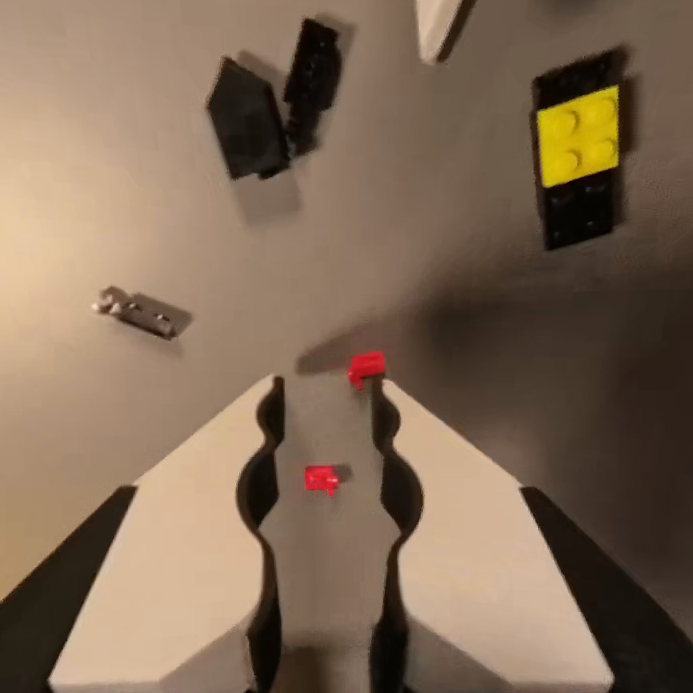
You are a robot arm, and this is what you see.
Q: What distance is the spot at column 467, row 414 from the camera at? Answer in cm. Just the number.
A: 16.7
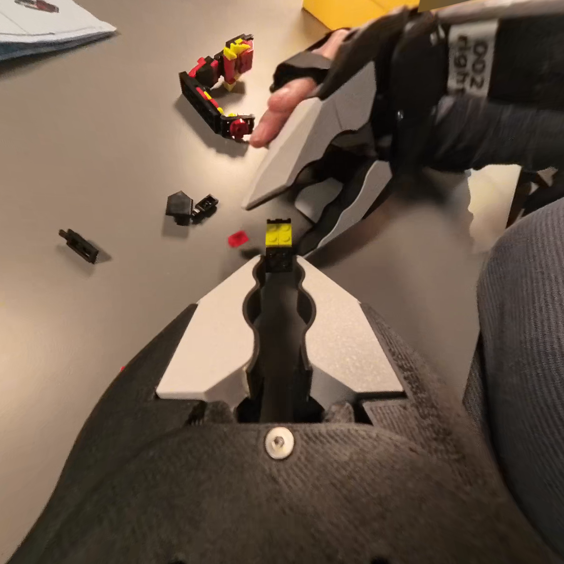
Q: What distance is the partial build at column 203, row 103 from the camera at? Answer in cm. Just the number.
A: 18.7
